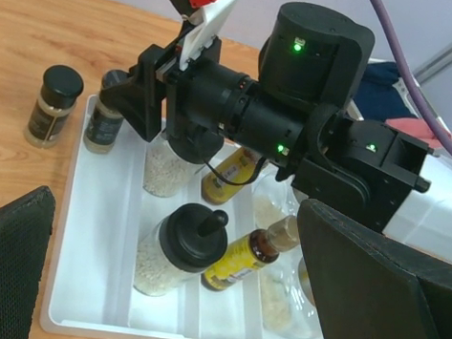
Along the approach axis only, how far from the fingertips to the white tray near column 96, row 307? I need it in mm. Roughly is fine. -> Approx. 63 mm.
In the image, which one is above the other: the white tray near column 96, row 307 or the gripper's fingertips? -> The gripper's fingertips.
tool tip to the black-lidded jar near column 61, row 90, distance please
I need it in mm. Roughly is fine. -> Approx. 292 mm.
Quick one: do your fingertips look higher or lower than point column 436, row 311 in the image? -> Higher.
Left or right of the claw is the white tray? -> Left.
